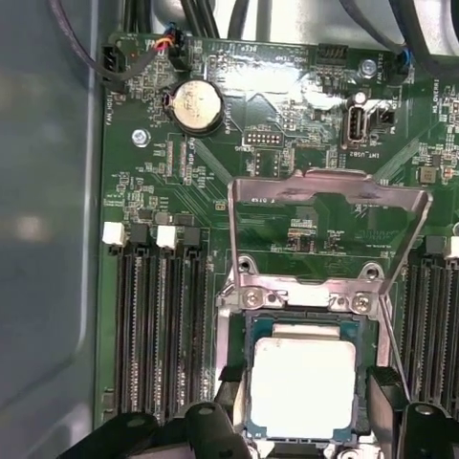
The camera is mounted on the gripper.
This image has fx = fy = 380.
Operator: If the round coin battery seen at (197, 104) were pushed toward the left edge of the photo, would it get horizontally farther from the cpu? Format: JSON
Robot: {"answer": "yes"}
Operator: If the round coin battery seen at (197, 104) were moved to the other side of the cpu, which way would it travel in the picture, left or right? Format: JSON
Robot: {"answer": "right"}
